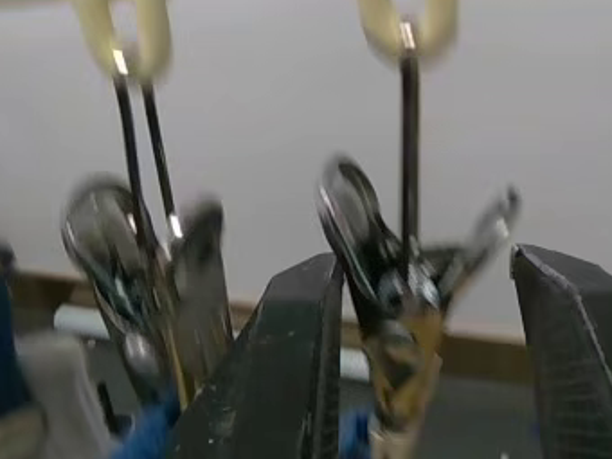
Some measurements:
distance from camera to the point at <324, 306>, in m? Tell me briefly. In this image, the depth of the point at <324, 306> is roughly 0.084 meters.
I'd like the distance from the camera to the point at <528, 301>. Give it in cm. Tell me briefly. From the lens, the point at <528, 301> is about 9.7 centimeters away.
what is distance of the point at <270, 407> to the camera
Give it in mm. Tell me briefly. Looking through the camera, the point at <270, 407> is about 69 millimeters away.
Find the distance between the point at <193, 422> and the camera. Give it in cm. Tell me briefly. Seen from the camera, the point at <193, 422> lies at a depth of 7.0 centimeters.
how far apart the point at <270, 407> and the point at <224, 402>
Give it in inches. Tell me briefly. Measured point to point, the point at <270, 407> and the point at <224, 402> are 0.2 inches apart.
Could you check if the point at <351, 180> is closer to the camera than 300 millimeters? yes
